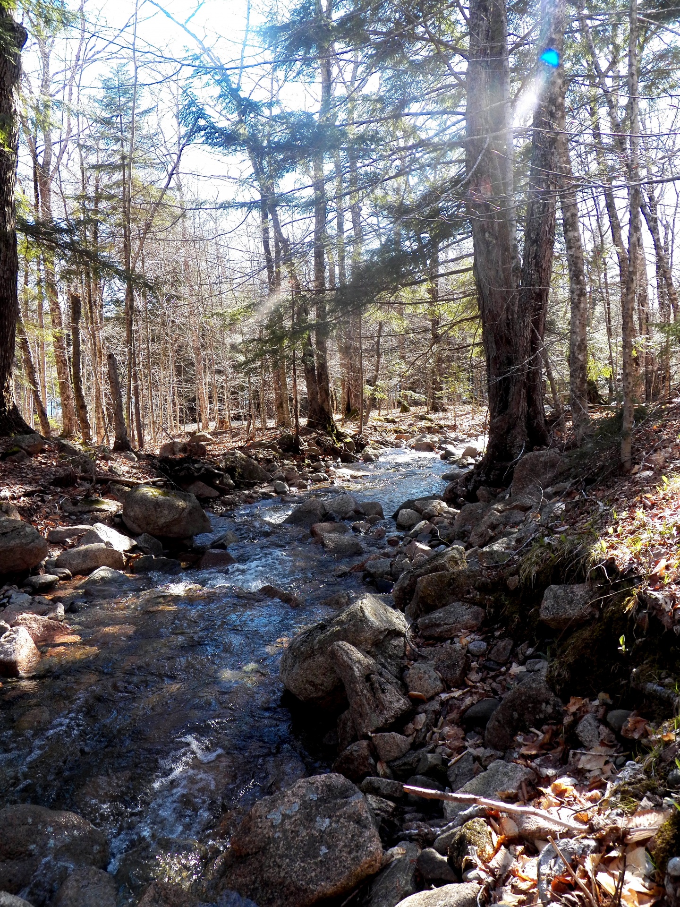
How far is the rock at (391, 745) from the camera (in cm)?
361.9
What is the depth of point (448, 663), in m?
4.195
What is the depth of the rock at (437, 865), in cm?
246.3
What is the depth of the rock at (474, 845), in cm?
241.6
